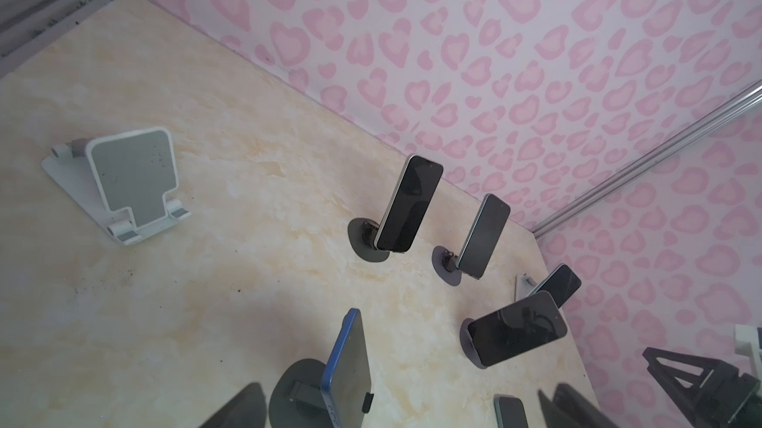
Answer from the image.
Operator: If the gripper moves left in the camera's view, relative to the dark phone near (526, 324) is it heading away from it or toward it?
Robot: away from it
Operator: To centre the dark phone in a zoomed-in view, which direction should the image itself be dragged, right or left?
Robot: left
